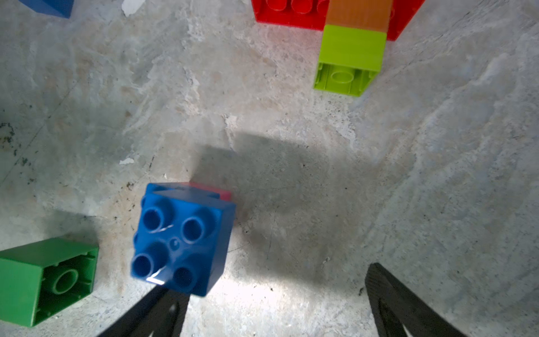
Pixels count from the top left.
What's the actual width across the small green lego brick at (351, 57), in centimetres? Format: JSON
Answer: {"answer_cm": 3.2}
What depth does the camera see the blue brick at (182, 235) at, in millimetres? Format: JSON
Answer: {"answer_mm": 74}
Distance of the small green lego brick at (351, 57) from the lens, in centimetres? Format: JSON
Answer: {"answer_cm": 10.0}
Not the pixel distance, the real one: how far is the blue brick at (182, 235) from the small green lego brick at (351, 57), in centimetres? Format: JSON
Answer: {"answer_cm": 11.3}
